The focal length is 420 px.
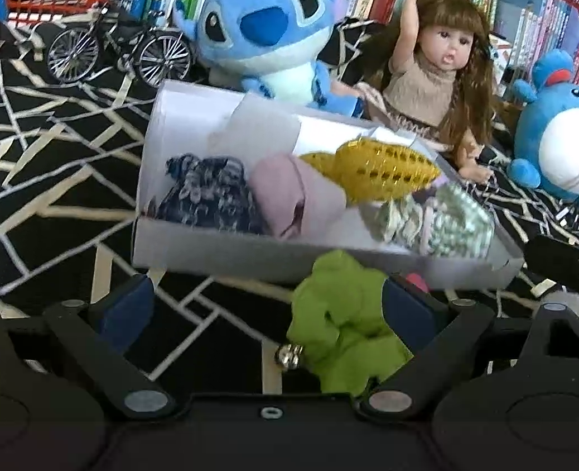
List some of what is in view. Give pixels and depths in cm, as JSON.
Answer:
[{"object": "doll", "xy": [434, 79], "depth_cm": 47.9}, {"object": "dark floral pouch", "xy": [206, 191], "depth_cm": 24.8}, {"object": "toy bicycle", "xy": [117, 48], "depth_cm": 40.0}, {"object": "blue Stitch plush", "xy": [267, 33], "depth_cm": 36.3}, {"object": "round blue plush", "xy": [575, 151], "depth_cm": 49.5}, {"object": "white box", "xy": [217, 257], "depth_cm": 23.1}]

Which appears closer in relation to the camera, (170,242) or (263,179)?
(170,242)

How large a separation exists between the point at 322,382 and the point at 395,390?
0.434 ft

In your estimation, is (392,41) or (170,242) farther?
(392,41)

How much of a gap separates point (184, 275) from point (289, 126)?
6.05 inches

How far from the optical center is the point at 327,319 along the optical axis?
0.186 m

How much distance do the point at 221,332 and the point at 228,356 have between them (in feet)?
0.050

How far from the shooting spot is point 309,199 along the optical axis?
0.849 feet

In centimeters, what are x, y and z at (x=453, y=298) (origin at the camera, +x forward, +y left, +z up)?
(29.3, -12.2, -5.0)

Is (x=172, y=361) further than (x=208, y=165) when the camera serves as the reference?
No

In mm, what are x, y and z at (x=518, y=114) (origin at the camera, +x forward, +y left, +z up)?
(612, -394, 192)

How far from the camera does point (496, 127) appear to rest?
59.9 centimetres

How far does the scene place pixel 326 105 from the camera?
442 mm

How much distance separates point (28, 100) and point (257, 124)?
9.00 inches

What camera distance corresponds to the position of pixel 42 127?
29.7cm

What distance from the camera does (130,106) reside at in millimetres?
379

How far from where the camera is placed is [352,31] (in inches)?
19.83

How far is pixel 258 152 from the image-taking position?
302 millimetres
